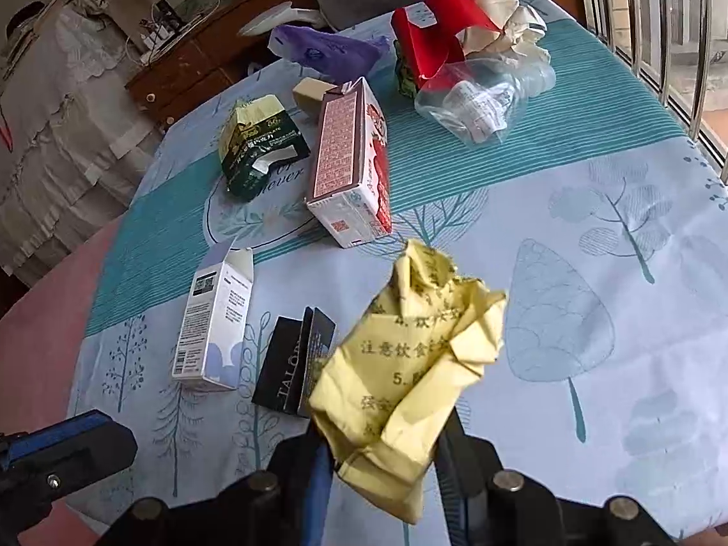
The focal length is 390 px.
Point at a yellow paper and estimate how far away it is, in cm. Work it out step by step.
Location: (426, 338)
Edge pixels: (339, 346), (454, 402)
Span in the image = √((454 − 339)² + (402 − 346)²) = 128 px
Actual span ≈ 3.6 cm
Distance from the camera = focal length × actual span ÷ span in the image = 390 × 3.6 ÷ 128 = 11.0 cm
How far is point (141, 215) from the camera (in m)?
0.46
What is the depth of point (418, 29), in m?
0.27
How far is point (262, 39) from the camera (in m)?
1.00
